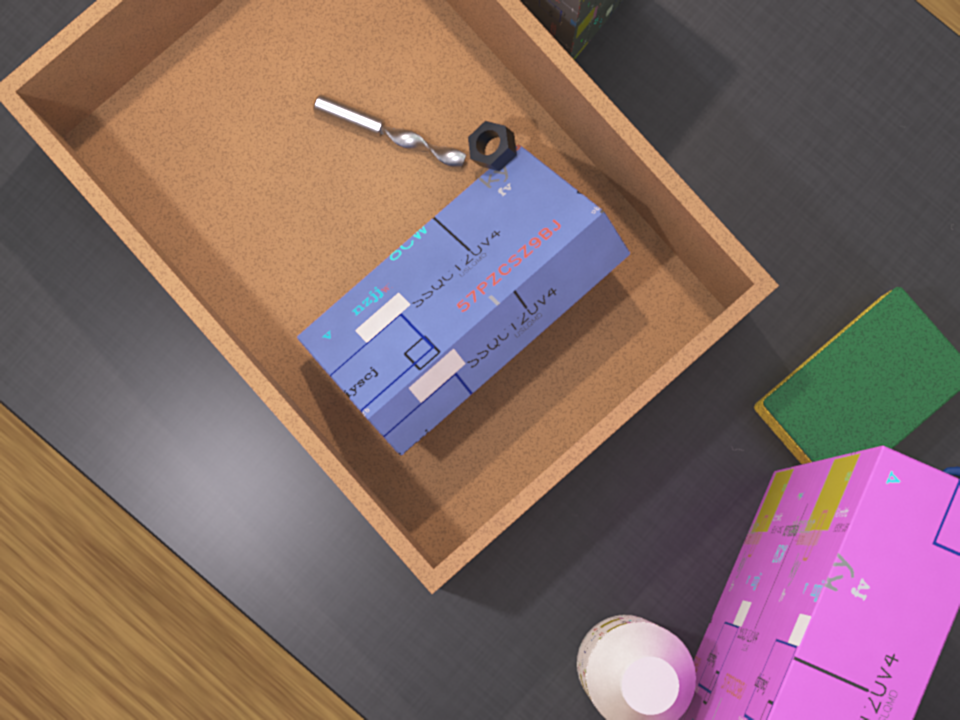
Prompt: What distance separates the spot at [647, 180] from the camera?
Response: 104.3 centimetres.

Prompt: What's the distance to the nut near [482, 141] from the camera position?
Response: 110.2 centimetres.

Prompt: The bottle near [636, 670] or the spot at [394, 171]: which one is nearer the camera?
Response: The bottle near [636, 670].

Prompt: Checking: how far is the sponge near [865, 384] from my camera right now?
Response: 108.4 centimetres.

Prompt: Depth of the spot at [297, 642] from the viewer?
Response: 110.9 centimetres.

Prompt: Work out how far the box near [463, 297] is from the camera's viewpoint.
Response: 104.8 centimetres.

Prompt: So how far is the bottle near [636, 670] from the sponge near [865, 384]?
Response: 25.4 centimetres.

